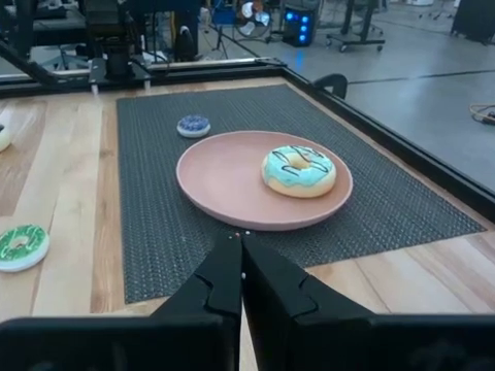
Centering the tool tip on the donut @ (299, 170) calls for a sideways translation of 8.8 centimeters right.
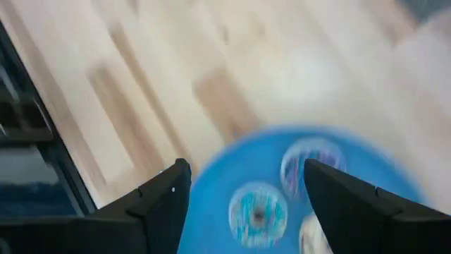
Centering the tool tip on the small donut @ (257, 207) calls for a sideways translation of 1.5 centimeters right.
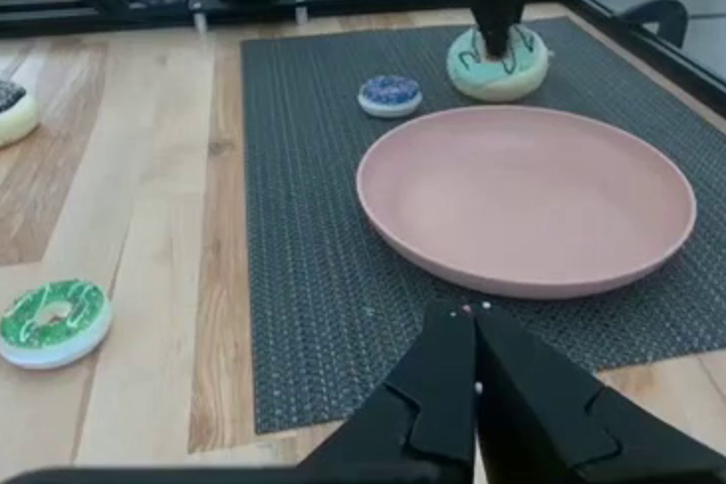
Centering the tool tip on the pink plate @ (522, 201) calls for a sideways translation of 5.9 centimeters right.
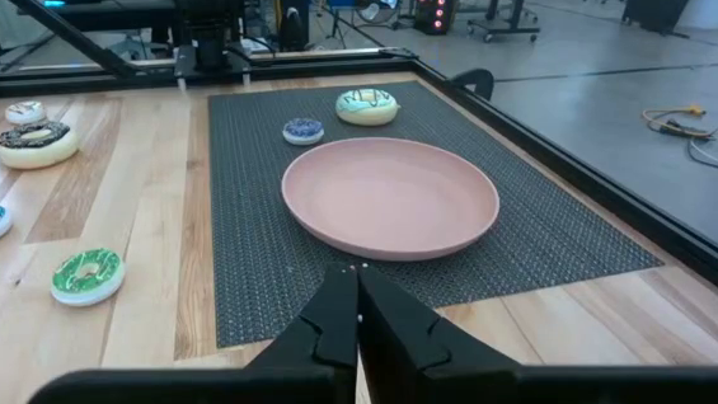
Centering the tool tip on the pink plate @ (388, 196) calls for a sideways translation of 6.0 centimeters right.
